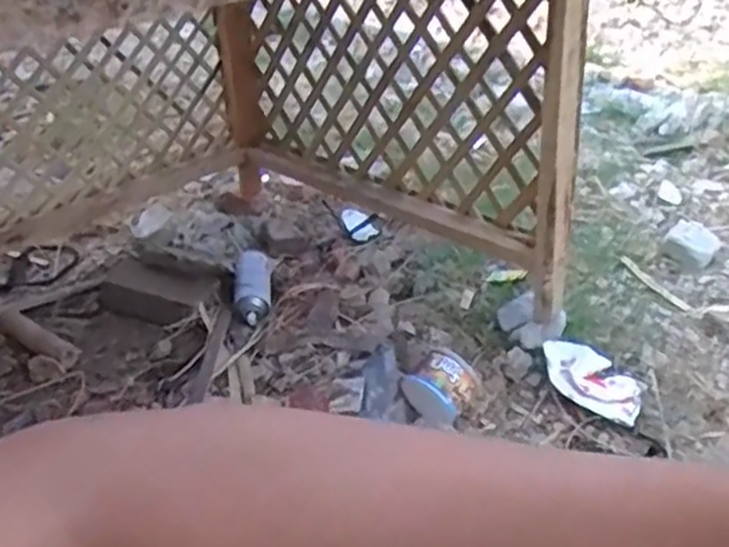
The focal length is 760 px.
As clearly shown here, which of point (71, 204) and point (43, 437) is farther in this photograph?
point (71, 204)

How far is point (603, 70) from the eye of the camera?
2.426 metres

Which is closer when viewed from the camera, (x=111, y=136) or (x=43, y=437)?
(x=43, y=437)

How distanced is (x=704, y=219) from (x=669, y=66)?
3.621 feet

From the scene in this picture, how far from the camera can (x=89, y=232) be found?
155.7 centimetres

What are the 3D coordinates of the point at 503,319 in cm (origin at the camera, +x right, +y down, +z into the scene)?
(22.9, 7.6, 126.5)

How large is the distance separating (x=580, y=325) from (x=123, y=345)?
0.763 metres

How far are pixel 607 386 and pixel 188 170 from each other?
37.21 inches

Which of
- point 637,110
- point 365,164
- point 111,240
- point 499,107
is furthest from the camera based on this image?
point 637,110

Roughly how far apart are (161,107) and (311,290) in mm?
485

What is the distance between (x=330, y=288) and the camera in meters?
1.424

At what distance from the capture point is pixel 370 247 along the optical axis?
5.089 feet

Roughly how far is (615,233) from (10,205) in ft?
3.708

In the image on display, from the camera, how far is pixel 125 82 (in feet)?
4.731

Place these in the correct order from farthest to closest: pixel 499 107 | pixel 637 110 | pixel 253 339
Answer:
pixel 637 110
pixel 253 339
pixel 499 107

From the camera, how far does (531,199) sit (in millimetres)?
1167

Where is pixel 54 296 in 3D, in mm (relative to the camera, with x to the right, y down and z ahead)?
(-569, 43, 1402)

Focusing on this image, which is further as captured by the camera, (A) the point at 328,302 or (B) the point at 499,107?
(A) the point at 328,302

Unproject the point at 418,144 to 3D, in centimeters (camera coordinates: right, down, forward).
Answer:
(9.3, -22.1, 130.8)

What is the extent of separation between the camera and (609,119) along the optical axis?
204.3 cm

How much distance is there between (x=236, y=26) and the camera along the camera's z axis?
4.914 feet

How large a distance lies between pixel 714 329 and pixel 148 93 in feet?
3.642

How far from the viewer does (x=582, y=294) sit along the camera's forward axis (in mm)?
1331
